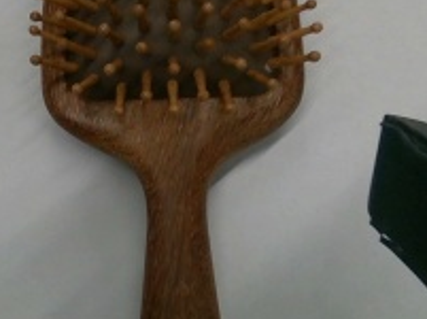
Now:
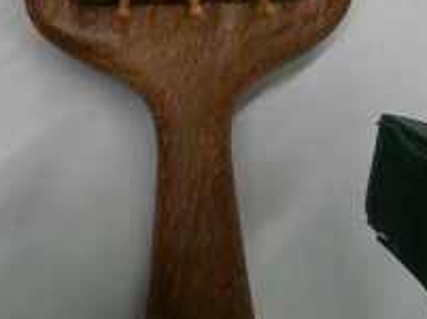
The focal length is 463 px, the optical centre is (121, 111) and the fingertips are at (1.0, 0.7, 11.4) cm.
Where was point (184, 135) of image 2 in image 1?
[167, 204]
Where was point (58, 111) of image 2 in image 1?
[68, 182]
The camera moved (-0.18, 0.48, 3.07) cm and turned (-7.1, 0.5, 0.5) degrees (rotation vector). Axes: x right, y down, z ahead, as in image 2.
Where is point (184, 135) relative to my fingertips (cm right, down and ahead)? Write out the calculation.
Same point in image 1: (167, 204)
Lens distortion: small
Without the rotation = (167, 204) rotated by (7.1, -0.5, -0.5) degrees = (163, 145)
Parallax in x = 163 − 184 = -21 px
Pixels from centre = 163 − 121 = 42 px
Depth = (focal length × move right − pixels from centre × move ahead) ÷ parallax = (463 × (-0.18) − 42 × 3.07) ÷ (-21) = (-83.34 − 128.94) ÷ (-21) = -212.28 ÷ (-21) = 10.1 cm
Right of the camera = (x − centre x) × depth ÷ focal length = (184 − 121) × 10.1 ÷ 463 = 1.4 cm
Down from the camera = (y − centre y) × depth ÷ focal length = (135 − 111) × 10.1 ÷ 463 = 0.5 cm
From the fingertips = (right, down, depth) − fingertips = (1.4, 0.5, 10.1) − (1.0, 0.7, 11.4) = (0.4, -0.2, -1.3) cm
Between the fingers? yes
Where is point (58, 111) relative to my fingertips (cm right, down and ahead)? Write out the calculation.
Same point in image 1: (68, 182)
Lens distortion: small
Without the rotation = (68, 182) rotated by (7.1, -0.5, -0.5) degrees = (65, 125)
Parallax in y = 125 − 111 = 14 px
Pixels from centre = 125 − 111 = 14 px
Depth = (focal length × move down − pixels from centre × move ahead) ÷ parallax = (463 × 0.48 − 14 × 3.07) ÷ 14 = (222.24 − 42.98) ÷ 14 = 179.26 ÷ 14 = 12.8 cm
Right of the camera = (x − centre x) × depth ÷ focal length = (58 − 121) × 12.8 ÷ 463 = -1.7 cm
Down from the camera = (y − centre y) × depth ÷ focal length = (111 − 111) × 12.8 ÷ 463 = 0.0 cm
From the fingertips = (right, down, depth) − fingertips = (-1.7, 0.0, 12.8) − (1.0, 0.7, 11.4) = (-2.7, -0.7, 1.4) cm
Between the fingers? no
